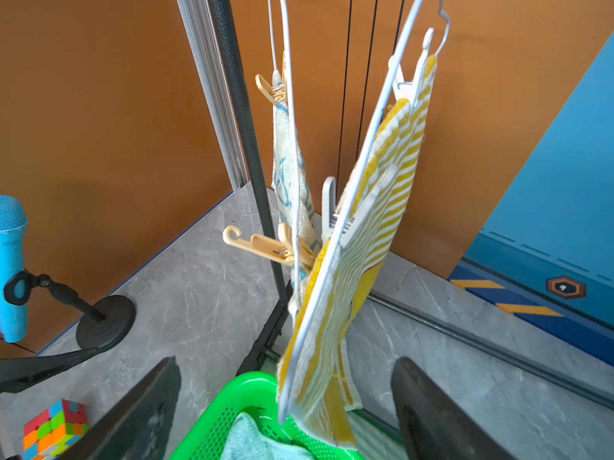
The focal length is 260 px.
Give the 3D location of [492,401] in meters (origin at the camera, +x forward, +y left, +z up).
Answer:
(0.443, -0.293, -0.254)

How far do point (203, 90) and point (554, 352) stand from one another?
85.2 cm

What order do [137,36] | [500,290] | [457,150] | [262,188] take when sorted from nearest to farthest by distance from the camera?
[262,188] < [457,150] < [137,36] < [500,290]

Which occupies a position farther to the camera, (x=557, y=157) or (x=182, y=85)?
(x=182, y=85)

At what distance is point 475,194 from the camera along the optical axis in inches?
17.02

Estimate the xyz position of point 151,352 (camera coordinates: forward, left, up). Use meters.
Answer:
(0.486, 0.306, -0.224)

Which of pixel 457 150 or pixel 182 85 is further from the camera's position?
pixel 182 85

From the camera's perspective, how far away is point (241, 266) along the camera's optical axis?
1.983 feet

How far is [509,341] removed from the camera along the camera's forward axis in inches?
19.68

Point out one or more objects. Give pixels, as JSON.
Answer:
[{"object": "white wire hanger", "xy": [324, 275]}, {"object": "striped towel", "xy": [384, 207]}, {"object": "bunny towel", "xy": [292, 171]}]

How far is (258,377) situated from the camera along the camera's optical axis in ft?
1.217

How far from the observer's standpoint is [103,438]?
5.7 centimetres

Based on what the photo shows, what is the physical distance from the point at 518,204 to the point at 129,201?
727 mm

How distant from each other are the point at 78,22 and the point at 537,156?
691mm

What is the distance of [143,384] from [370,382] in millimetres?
458

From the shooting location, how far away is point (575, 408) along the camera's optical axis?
43.9 cm

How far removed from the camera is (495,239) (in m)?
0.461

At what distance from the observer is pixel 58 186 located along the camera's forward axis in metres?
0.433
